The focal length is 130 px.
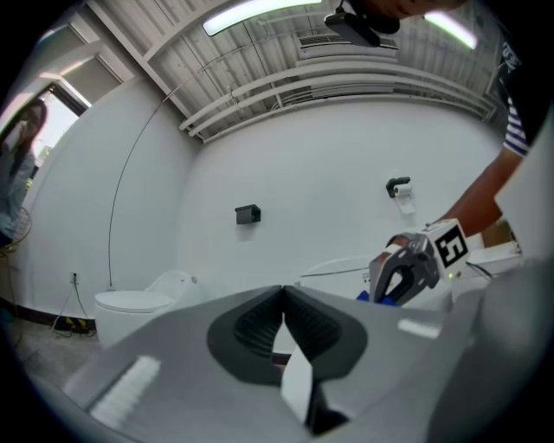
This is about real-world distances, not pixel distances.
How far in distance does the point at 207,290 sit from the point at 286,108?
2.204 metres

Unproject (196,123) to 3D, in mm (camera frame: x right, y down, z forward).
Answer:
(-1296, -1541, 1568)

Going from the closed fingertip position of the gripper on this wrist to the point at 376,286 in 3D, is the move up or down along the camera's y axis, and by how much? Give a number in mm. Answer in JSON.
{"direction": "down", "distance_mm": 56}

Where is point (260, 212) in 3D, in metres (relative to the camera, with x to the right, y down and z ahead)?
(-0.143, -0.066, 1.011)

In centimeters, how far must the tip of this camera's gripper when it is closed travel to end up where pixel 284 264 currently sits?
74.0

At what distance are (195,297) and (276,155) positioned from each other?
1.334 m

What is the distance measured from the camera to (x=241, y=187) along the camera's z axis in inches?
46.26

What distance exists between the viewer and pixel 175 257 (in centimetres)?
114.5

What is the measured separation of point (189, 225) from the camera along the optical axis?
1231 mm

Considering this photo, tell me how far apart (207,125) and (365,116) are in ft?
6.792

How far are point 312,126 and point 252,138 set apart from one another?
28.71 inches

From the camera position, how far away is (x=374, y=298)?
17.0cm

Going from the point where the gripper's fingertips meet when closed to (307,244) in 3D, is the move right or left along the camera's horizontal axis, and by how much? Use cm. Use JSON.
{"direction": "right", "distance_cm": 17.4}

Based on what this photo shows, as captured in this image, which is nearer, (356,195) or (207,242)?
(356,195)

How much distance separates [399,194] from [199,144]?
8.900ft

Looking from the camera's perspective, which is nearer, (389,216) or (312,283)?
(312,283)

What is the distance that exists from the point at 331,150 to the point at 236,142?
121.6 centimetres

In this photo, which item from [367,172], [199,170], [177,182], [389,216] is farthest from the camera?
[199,170]

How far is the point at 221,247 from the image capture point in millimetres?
1005

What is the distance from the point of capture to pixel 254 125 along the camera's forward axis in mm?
1586

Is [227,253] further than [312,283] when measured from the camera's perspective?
Yes

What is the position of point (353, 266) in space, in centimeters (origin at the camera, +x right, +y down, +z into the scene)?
(27.8, 17.3, 43.6)

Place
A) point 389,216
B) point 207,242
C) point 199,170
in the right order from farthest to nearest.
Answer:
point 199,170 > point 207,242 > point 389,216

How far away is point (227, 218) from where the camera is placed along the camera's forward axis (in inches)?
43.07

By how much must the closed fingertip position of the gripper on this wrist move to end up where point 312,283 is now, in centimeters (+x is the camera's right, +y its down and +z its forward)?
(11.4, 18.0, 34.1)

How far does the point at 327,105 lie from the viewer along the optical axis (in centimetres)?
134.5

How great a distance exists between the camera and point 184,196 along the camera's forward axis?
145.7 centimetres
